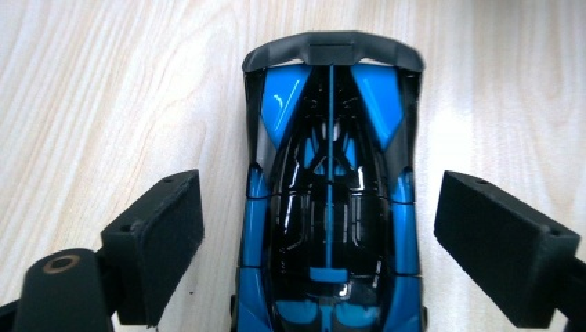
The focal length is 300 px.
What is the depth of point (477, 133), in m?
0.14
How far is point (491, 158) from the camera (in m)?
0.13
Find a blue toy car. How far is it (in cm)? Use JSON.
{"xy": [328, 278], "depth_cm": 9.5}
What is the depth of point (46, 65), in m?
0.17
